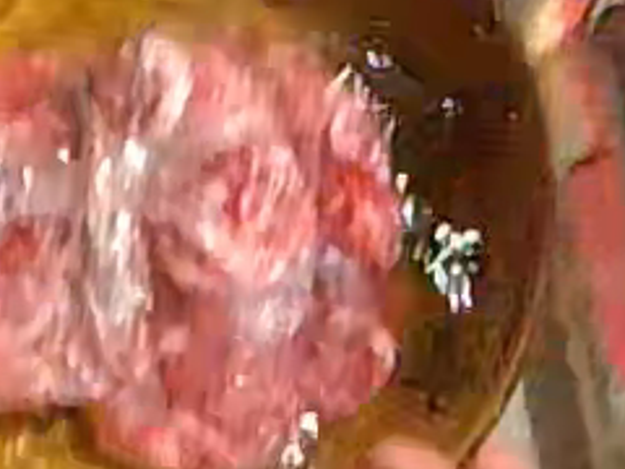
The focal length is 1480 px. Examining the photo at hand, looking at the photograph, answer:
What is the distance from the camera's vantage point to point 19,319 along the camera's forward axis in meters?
0.479

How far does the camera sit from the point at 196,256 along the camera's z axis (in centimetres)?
46.1

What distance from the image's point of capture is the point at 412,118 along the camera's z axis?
0.512 meters

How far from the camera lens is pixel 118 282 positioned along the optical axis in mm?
479

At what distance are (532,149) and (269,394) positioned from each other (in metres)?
0.120

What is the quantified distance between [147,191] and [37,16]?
3.23 inches

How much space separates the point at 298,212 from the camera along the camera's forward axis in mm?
487

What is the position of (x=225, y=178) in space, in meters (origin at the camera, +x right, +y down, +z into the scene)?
(-0.028, -0.018, 0.475)

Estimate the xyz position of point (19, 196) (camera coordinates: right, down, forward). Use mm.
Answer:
(-96, -13, 480)

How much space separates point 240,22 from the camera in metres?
0.506

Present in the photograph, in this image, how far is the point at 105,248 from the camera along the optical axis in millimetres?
478

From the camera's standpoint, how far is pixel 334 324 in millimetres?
505

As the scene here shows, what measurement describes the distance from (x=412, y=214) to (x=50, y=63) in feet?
0.437

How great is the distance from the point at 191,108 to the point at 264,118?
0.079 feet

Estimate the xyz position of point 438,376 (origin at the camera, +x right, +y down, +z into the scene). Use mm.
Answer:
(42, 47, 499)

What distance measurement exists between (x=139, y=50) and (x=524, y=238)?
14.3cm

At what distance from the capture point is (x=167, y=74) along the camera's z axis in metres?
0.485
